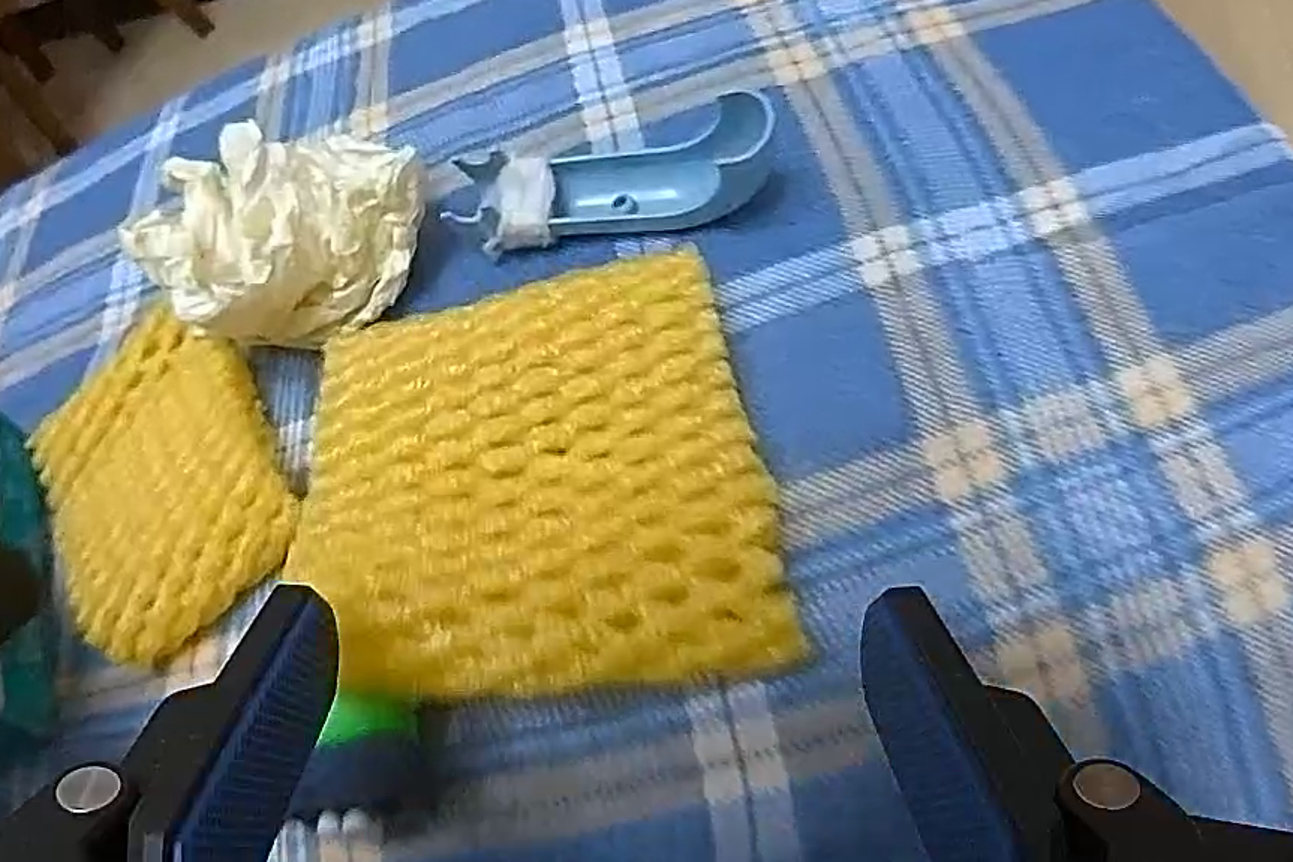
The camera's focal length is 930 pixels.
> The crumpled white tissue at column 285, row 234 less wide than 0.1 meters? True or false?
True
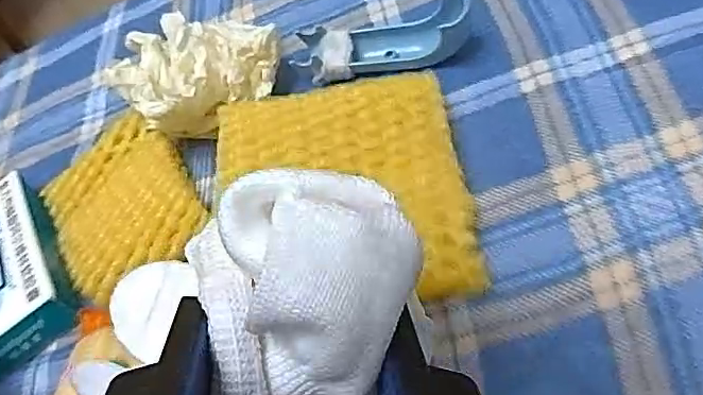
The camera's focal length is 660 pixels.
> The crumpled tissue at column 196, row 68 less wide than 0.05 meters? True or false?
False
